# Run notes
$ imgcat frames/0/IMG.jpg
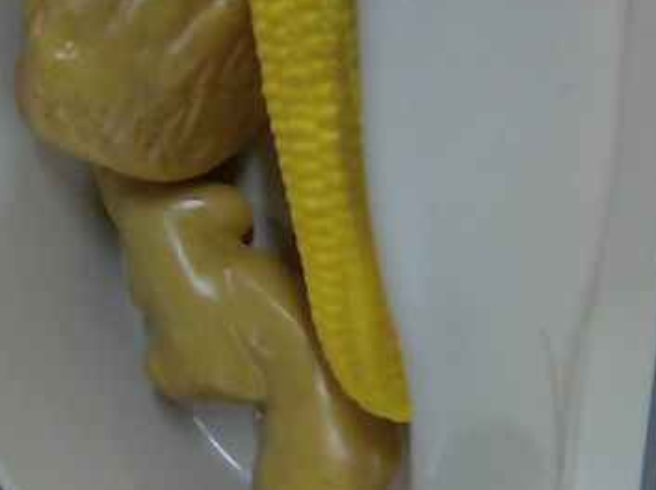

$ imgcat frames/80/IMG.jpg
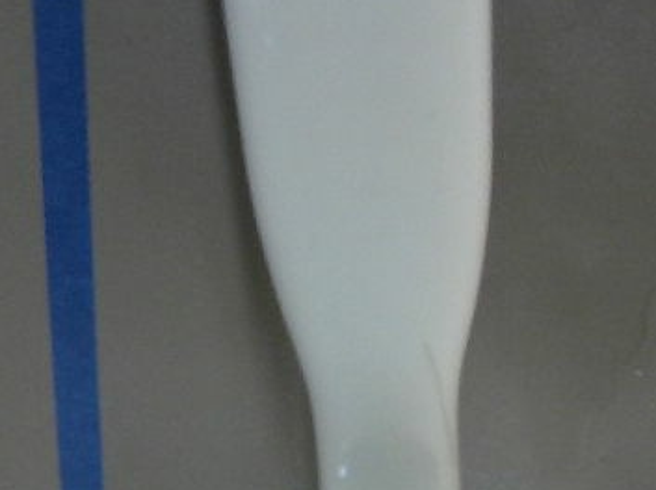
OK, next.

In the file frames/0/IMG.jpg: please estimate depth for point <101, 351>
23.4 cm.
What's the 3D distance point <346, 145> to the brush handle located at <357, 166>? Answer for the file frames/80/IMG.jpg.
0.4 cm.
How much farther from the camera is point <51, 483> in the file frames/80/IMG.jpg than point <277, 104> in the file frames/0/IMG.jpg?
4.2 cm.
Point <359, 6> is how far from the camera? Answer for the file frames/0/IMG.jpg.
13.4 cm.
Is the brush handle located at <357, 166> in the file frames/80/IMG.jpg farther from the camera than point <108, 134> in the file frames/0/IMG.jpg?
No.
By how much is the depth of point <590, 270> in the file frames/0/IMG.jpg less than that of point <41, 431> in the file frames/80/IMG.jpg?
7.2 cm.
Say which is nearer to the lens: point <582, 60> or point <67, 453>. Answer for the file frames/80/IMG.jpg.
Point <582, 60>.
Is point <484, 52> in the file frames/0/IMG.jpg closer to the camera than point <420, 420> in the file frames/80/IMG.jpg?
Yes.
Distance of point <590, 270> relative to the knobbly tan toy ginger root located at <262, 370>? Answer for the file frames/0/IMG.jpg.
9.5 cm.
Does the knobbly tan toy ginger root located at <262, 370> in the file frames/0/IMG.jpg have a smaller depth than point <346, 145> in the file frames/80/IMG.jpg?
No.
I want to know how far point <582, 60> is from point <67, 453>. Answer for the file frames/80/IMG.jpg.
14.5 cm.
